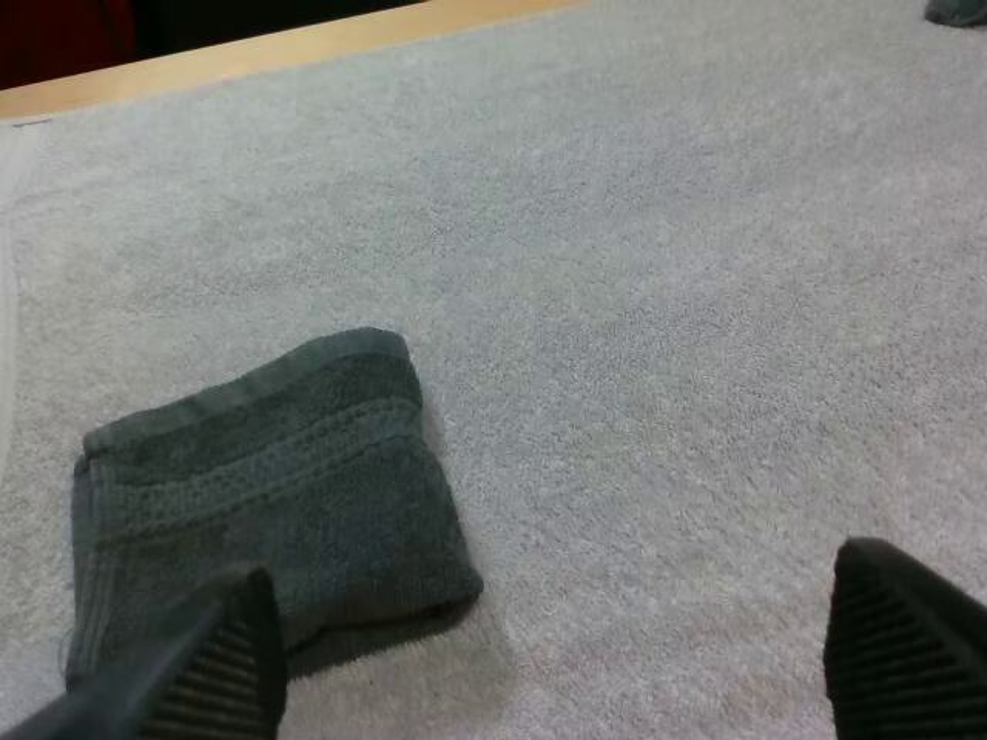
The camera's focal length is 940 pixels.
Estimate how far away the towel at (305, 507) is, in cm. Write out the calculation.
True span ≈ 14.2 cm
Edges: (76, 580), (438, 466)
Span in pixels = √((438 − 76)² + (580 − 466)²) = 380 px
Distance from the camera = focal length × true span ÷ span in pixels = 940 × 14.2 ÷ 380 = 35.1 cm
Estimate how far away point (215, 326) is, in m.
0.456
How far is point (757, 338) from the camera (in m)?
0.414
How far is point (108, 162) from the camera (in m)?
0.560
